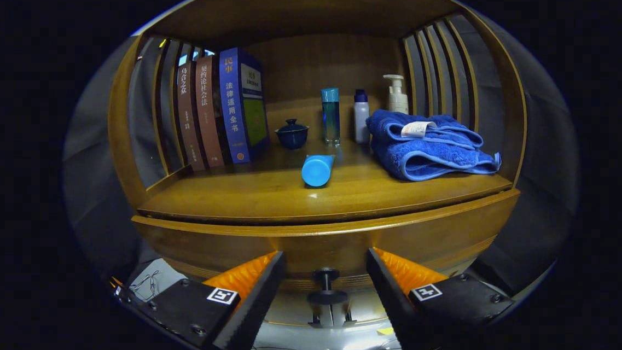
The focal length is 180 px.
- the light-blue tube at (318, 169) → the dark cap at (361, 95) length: 29 cm
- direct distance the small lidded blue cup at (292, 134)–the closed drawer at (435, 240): 33 cm
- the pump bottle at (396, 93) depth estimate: 35 cm
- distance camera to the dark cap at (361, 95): 36 cm
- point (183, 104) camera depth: 25 cm
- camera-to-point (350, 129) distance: 49 cm
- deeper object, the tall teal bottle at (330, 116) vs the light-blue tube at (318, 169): The tall teal bottle
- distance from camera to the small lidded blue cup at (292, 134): 36 cm
